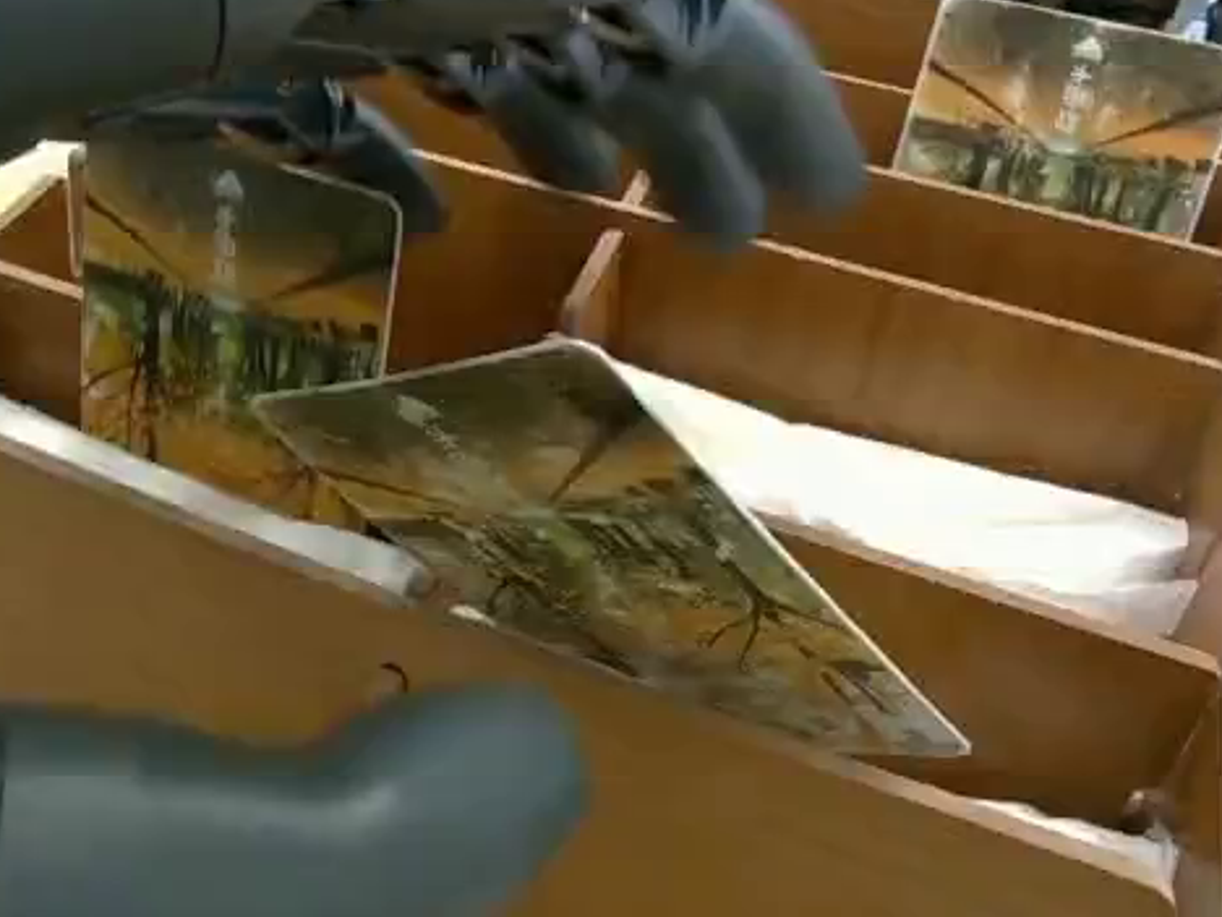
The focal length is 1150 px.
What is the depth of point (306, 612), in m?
0.148
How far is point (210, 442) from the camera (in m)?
0.173
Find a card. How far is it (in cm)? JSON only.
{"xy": [1071, 105], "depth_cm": 20.0}
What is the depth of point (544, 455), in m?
0.111
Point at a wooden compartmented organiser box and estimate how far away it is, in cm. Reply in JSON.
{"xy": [50, 591], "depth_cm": 16.5}
